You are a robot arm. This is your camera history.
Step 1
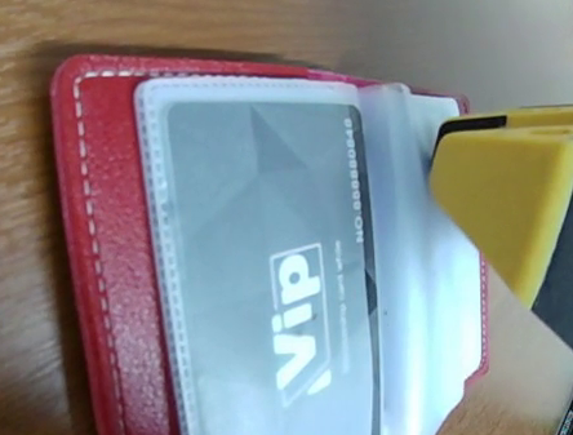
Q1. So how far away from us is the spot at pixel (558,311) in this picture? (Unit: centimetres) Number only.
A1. 10.0

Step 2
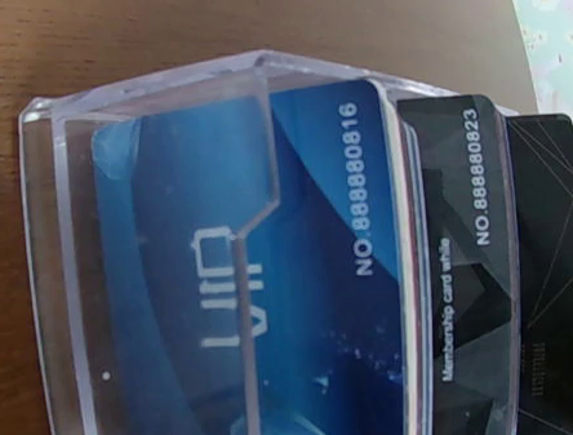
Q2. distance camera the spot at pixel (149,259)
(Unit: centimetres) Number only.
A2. 8.5

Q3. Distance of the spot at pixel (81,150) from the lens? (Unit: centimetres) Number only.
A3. 9.3

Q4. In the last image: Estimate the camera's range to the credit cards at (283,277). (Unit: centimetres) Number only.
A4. 7.8

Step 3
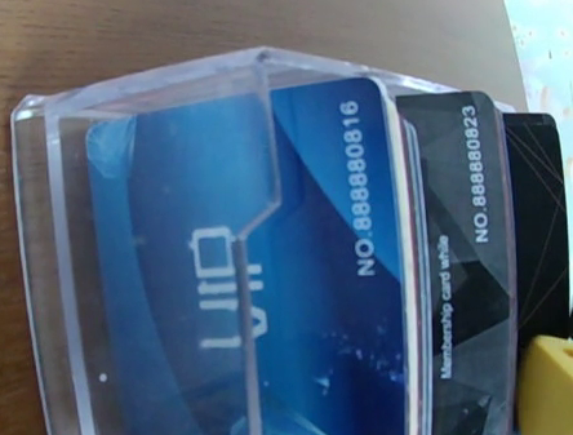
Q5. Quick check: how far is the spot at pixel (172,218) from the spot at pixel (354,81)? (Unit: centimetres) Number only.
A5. 3.5

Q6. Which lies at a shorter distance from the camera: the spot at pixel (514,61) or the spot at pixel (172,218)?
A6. spot at pixel (172,218)

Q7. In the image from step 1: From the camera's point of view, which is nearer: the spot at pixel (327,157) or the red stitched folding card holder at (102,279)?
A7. red stitched folding card holder at (102,279)

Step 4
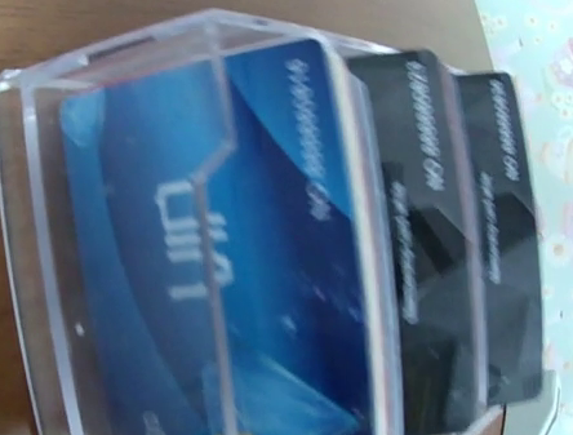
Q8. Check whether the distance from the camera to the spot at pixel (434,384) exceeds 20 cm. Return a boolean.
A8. false

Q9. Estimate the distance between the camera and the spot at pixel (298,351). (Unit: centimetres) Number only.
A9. 8.7

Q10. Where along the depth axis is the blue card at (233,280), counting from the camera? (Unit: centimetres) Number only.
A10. 9.0

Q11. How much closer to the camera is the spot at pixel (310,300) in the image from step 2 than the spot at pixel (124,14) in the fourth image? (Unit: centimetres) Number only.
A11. 4.9

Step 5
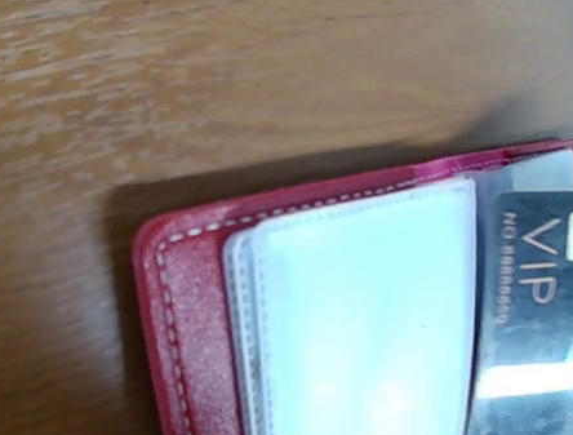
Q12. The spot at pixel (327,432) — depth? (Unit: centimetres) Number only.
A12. 9.1

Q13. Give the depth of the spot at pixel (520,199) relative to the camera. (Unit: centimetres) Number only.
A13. 11.5

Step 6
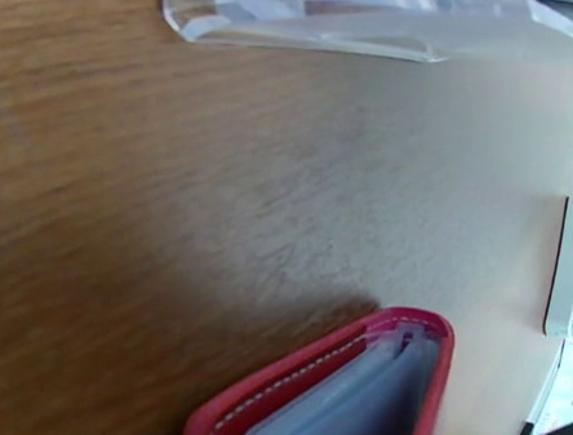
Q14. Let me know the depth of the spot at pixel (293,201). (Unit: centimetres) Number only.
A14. 9.8

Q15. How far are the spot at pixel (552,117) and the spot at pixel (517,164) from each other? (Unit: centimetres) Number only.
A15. 12.5

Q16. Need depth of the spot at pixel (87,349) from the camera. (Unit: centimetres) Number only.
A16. 6.6

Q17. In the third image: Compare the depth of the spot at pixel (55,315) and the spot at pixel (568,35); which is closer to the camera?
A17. spot at pixel (55,315)

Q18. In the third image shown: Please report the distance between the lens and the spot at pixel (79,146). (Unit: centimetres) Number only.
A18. 9.5

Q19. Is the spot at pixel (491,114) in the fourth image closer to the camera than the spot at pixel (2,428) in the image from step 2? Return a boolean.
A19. false

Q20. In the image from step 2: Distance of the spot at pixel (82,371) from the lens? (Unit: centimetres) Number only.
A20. 9.2

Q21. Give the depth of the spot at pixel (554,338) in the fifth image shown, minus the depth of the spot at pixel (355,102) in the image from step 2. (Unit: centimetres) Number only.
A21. 4.6

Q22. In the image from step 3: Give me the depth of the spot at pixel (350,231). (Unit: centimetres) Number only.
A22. 7.7

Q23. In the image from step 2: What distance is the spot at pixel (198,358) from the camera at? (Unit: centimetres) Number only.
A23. 8.3

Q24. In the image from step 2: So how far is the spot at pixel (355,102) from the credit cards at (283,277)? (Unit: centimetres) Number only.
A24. 2.7

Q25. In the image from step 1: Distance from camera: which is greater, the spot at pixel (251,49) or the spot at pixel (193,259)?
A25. spot at pixel (251,49)

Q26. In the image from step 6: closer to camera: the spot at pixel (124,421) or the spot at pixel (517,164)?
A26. spot at pixel (124,421)

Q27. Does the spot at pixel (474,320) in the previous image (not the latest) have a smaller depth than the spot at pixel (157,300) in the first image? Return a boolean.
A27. false

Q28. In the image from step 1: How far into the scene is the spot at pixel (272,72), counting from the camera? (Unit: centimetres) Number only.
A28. 10.5

